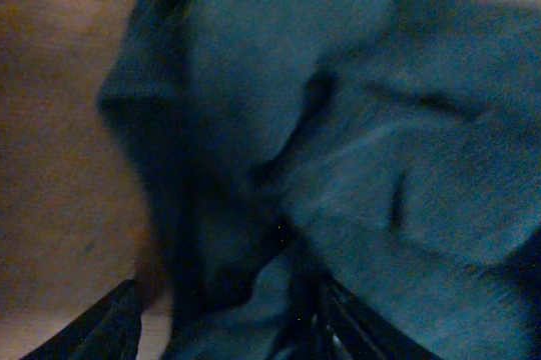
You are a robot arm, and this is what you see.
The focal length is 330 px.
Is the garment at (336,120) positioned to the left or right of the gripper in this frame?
Right.

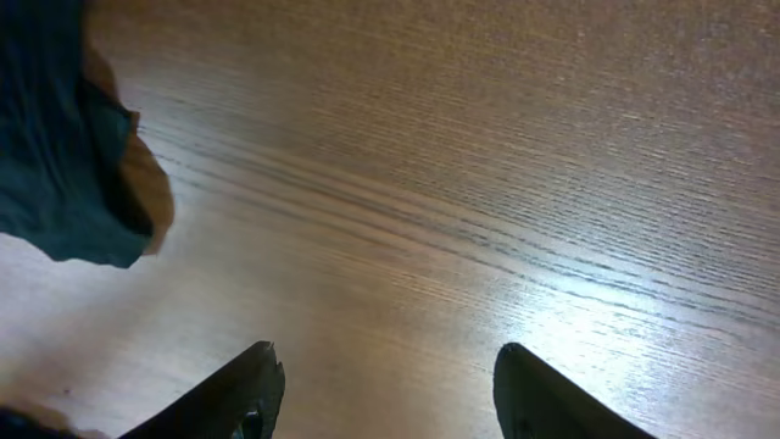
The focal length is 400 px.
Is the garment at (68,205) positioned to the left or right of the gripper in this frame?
Left.

